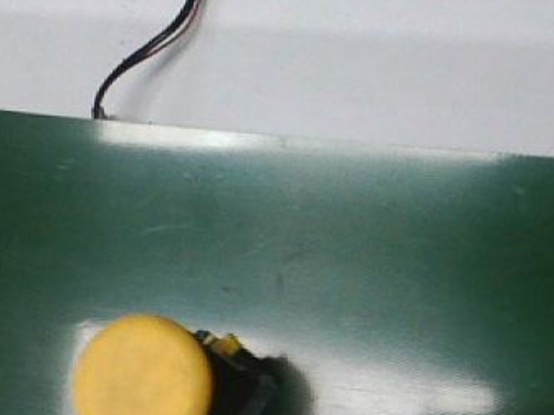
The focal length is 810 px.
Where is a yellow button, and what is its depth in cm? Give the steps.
Pixel: (144, 374)
Edge pixels: (73, 387), (212, 387)
Apparent span = 212 - 73 = 139 px
Actual span ~ 3.6 cm
Distance = focal length * actual span / apparent span = 810 * 3.6 / 139 = 21.0 cm
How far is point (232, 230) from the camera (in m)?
0.284
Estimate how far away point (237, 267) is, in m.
0.281
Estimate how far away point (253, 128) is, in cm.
36.6
